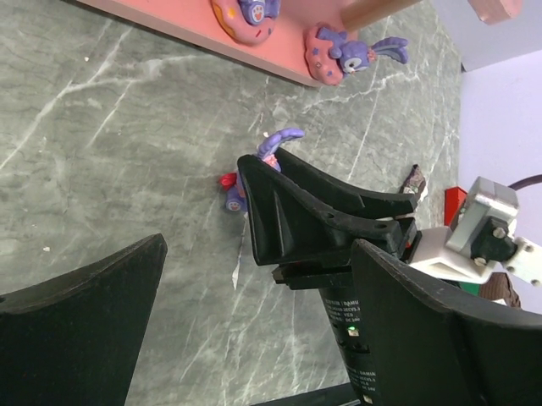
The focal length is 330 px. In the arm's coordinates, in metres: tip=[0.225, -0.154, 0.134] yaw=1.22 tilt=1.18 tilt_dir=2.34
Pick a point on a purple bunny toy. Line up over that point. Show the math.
Purple bunny toy: at (354, 55)
Spot straight below the gripper: (136, 241)
Error right in the picture ≈ 0.156 m
Error up in the picture ≈ 0.173 m
Picture right, in the arm's axes = (cos(yaw), sin(yaw)) = (cos(1.22), sin(1.22)) = (0.344, 0.939)
Picture up, in the arm's axes = (-sin(yaw), cos(yaw)) = (-0.939, 0.344)
Move = error right × picture right + error up × picture up = 0.156 × (0.344, 0.939) + 0.173 × (-0.939, 0.344) = (-0.109, 0.206) m
Target = tip + move = (0.225, -0.154) + (-0.109, 0.206) = (0.116, 0.052) m
Length of the move = √((-0.109)² + 0.206²) = 0.233 m
Already lined up (within 0.02 m)? 0.233 ≥ 0.02, so no
